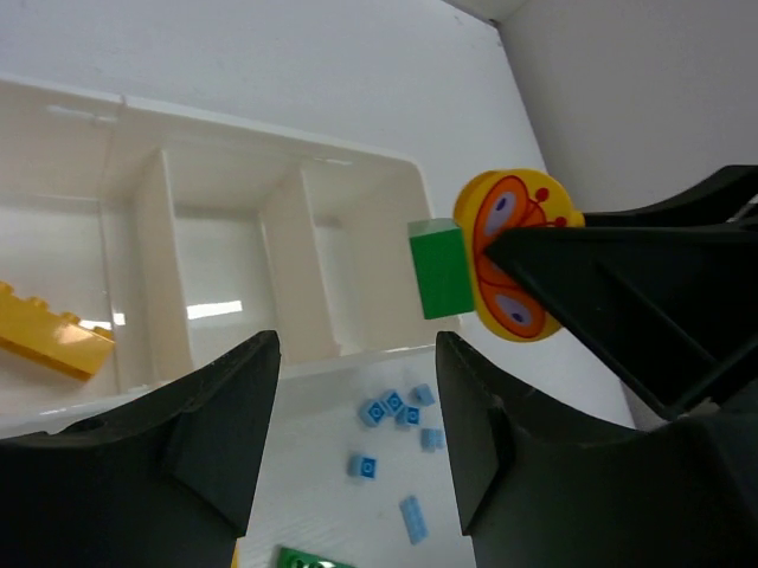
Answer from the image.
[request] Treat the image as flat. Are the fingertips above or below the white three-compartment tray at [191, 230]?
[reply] Below
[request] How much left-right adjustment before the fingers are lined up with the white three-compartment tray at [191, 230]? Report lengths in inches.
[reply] 4.8 in left
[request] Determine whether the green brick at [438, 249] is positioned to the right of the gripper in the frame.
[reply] Yes
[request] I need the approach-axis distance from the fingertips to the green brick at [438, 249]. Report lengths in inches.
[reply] 1.4 in
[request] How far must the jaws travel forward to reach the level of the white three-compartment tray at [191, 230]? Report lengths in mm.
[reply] 147 mm
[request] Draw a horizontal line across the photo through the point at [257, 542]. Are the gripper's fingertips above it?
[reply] Yes
